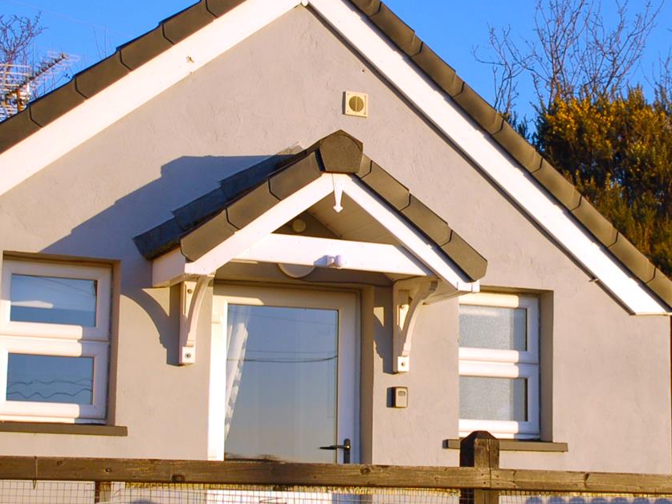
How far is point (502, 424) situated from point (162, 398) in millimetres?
2599

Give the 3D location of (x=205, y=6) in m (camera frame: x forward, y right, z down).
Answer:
(10.36, -0.90, -1.71)

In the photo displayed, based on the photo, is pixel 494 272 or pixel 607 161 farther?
pixel 607 161

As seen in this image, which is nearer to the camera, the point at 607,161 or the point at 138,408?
the point at 138,408

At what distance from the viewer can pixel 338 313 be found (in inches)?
418

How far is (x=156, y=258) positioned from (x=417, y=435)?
2.26 metres

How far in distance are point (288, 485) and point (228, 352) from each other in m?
3.63

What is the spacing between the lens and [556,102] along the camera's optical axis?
91.0ft

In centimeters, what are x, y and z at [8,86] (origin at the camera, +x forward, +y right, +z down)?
(2124, -458, -233)

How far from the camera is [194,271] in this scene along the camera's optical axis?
9105 millimetres

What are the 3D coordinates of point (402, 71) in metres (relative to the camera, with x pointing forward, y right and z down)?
(11.01, 0.50, -1.35)

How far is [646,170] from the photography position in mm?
25090

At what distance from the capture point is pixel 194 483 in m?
6.60

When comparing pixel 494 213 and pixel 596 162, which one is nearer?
pixel 494 213

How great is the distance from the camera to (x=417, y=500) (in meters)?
8.99

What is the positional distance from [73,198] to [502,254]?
3.17m

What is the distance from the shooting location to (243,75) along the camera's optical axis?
10.6 m

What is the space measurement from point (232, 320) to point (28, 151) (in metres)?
1.80

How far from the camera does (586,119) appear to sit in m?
26.2

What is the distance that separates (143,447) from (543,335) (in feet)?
10.4

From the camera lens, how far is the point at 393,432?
10.4m
